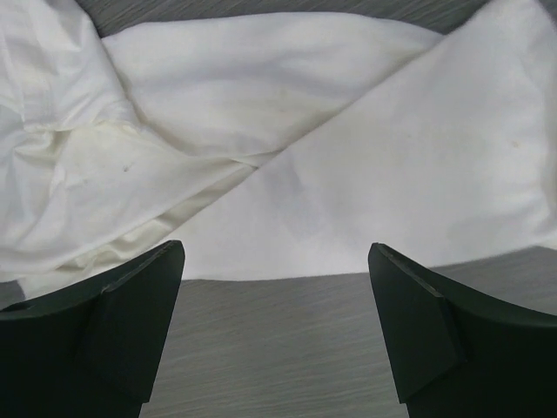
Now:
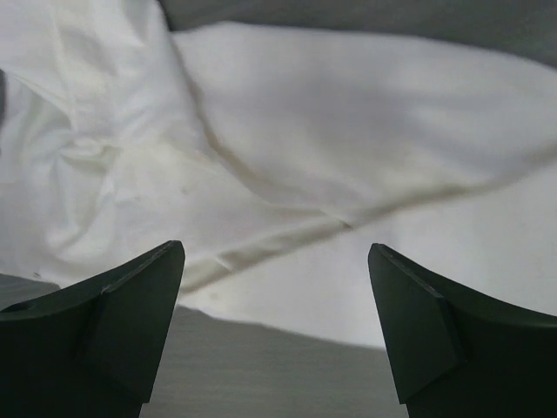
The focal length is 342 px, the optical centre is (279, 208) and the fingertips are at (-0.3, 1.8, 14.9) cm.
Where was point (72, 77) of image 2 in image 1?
[19, 77]
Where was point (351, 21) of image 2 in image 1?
[234, 9]
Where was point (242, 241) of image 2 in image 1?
[175, 201]
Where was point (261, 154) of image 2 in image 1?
[181, 121]
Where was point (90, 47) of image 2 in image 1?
[35, 54]
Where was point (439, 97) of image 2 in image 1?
[302, 52]
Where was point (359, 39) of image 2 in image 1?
[241, 21]
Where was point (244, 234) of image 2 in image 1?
[176, 195]
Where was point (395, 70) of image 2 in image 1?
[269, 37]
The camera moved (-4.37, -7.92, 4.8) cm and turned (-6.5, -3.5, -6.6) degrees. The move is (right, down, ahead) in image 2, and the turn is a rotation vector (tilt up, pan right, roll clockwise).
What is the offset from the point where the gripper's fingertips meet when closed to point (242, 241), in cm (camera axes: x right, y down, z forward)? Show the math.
Match in image 1: (175, 201)
Lens distortion: small
With the camera's turn undone = (175, 201) rotated by (6.5, 3.5, 6.6) degrees = (200, 152)
Parallax in y = 152 - 241 = -89 px
Pixels from centre = 152 - 208 = -56 px
Depth = (focal length * move down - pixels from centre * move ahead) / parallax = (342 * (-7.92) - (-56) * 4.8) / (-89) = (-2708.64 - (-268.8)) / (-89) = -2439.84 / (-89) = 27.4 cm
Right of the camera = (x - centre x) * depth / focal length = (242 - 279) * 27.4 / 342 = -3.0 cm
Down from the camera = (y - centre y) * depth / focal length = (241 - 208) * 27.4 / 342 = 2.6 cm
Offset = (right, down, depth) - fingertips = (-3.0, 2.6, 27.4) - (-0.3, 1.8, 14.9) = (-2.7, 0.8, 12.5) cm
Between the fingers? no
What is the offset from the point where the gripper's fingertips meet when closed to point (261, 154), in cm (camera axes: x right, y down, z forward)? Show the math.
Match in image 1: (181, 121)
Lens distortion: small
With the camera's turn undone = (181, 121) rotated by (6.5, 3.5, 6.6) degrees = (213, 70)
Parallax in y = 70 - 154 = -84 px
Pixels from centre = 70 - 208 = -138 px
Depth = (focal length * move down - pixels from centre * move ahead) / parallax = (342 * (-7.92) - (-138) * 4.8) / (-84) = (-2708.64 - (-662.4)) / (-84) = -2046.24 / (-84) = 24.4 cm
Right of the camera = (x - centre x) * depth / focal length = (261 - 279) * 24.4 / 342 = -1.3 cm
Down from the camera = (y - centre y) * depth / focal length = (154 - 208) * 24.4 / 342 = -3.9 cm
Offset = (right, down, depth) - fingertips = (-1.3, -3.9, 24.4) - (-0.3, 1.8, 14.9) = (-1.0, -5.7, 9.5) cm
Between the fingers? no
